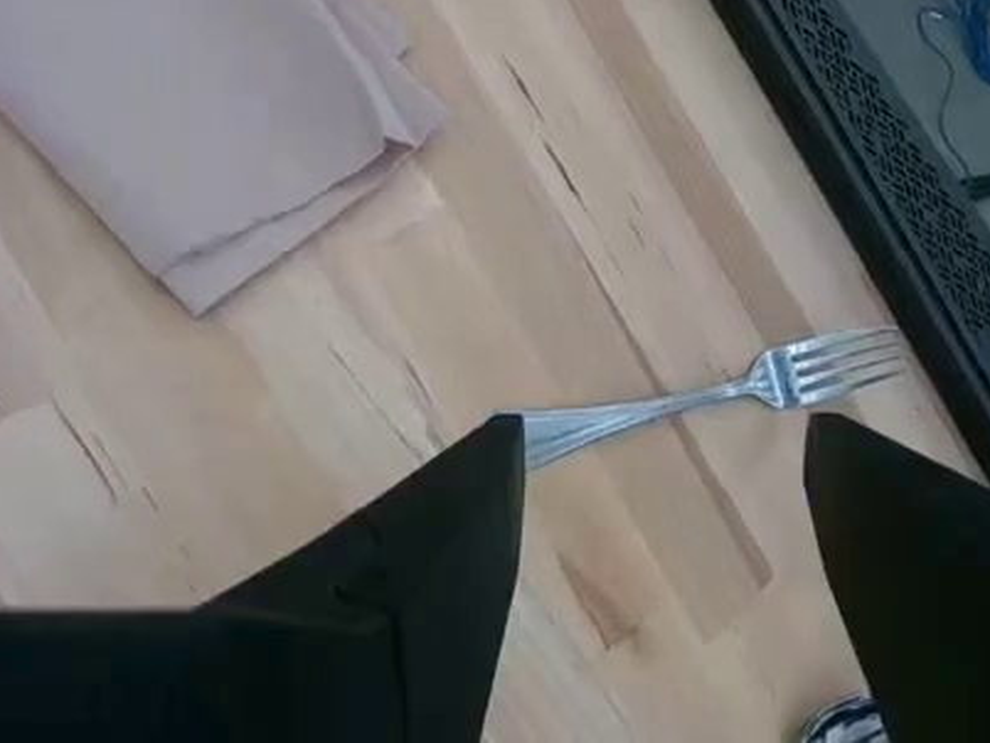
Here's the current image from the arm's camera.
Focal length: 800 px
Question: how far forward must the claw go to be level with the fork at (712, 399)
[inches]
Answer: Projected onto the approach axis, the distance from the fingertips to the fork at (712, 399) comes to 8.0 inches.

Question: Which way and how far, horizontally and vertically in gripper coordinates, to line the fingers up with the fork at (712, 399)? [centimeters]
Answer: In the gripper's own frame, pointing the fingers straight at the fork at (712, 399) calls for a shift of 4.1 centimeters right and 9.9 centimeters down.

